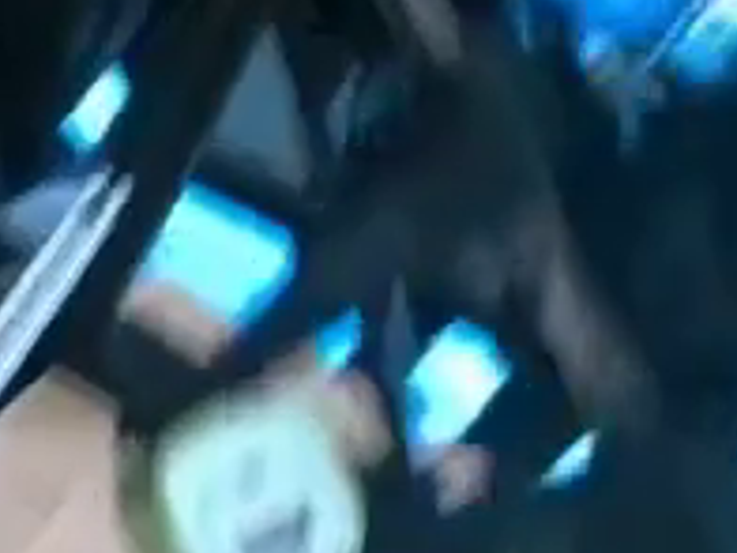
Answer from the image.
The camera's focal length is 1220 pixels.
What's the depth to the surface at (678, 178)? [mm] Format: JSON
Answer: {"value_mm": 212}
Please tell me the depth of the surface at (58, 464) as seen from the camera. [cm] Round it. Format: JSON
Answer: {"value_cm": 55}
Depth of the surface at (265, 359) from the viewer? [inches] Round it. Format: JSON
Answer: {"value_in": 8}
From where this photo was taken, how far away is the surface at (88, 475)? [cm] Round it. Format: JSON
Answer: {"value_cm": 56}
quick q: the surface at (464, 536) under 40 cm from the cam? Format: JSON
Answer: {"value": true}
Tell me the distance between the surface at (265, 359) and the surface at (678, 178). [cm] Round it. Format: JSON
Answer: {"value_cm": 7}
